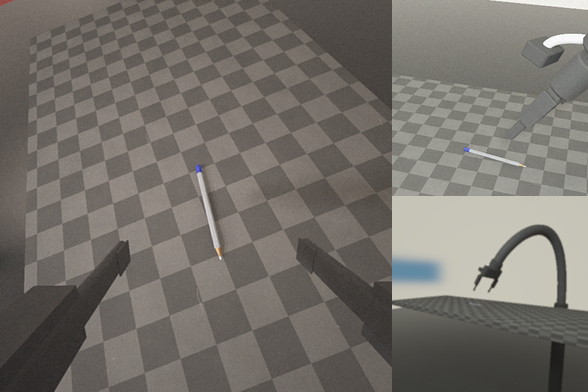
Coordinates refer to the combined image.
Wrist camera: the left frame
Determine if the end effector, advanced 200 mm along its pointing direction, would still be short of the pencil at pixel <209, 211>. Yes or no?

no

